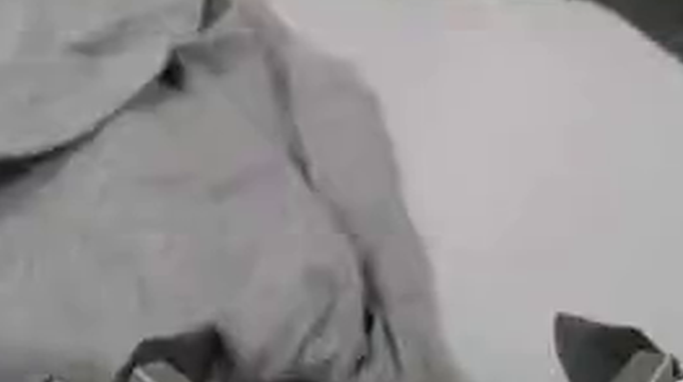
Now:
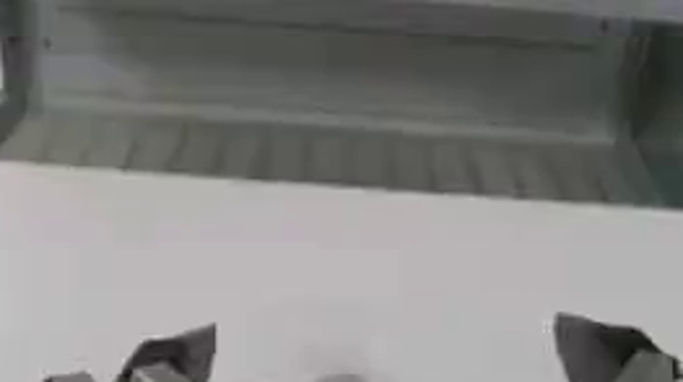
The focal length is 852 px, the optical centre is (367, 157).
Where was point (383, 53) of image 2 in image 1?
out of view
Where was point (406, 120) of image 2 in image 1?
hidden
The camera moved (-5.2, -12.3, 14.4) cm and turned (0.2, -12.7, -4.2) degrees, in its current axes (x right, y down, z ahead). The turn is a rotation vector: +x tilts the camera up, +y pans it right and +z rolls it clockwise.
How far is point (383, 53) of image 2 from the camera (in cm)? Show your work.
Match in image 1: out of view, so can't triangulate
Depth ≈ 124.8 cm
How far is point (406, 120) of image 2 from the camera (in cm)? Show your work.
Match in image 1: hidden, so can't triangulate
Depth ≈ 129.7 cm
